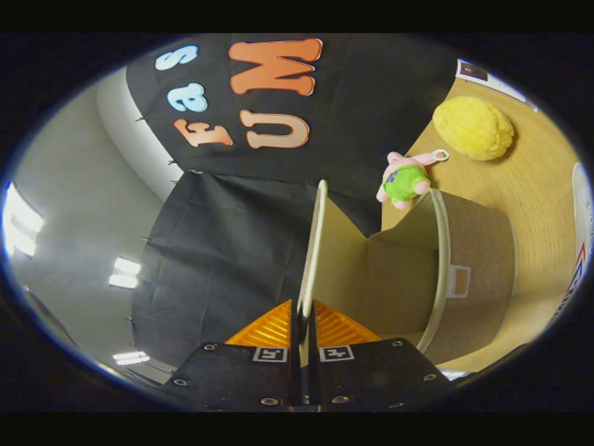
[INFO] direct distance the small pink-and-green plush toy seen at (405,179)–the spot at pixel (326,116): 46.5 centimeters.
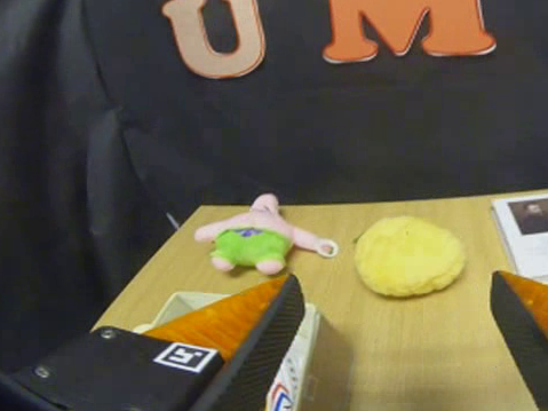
[INFO] direct distance the pale storage box seen at (306,406)–the wooden table seen at (411,388): 17.1 centimeters.
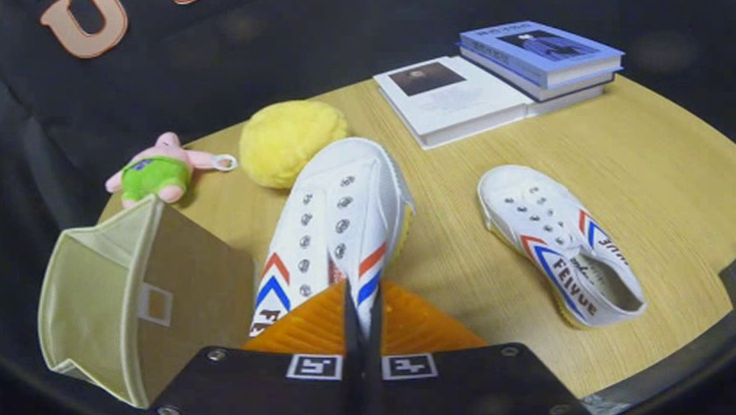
[INFO] direct distance the beige storage box seen at (135,303)–the spot at pixel (111,298): 17.2 centimeters.
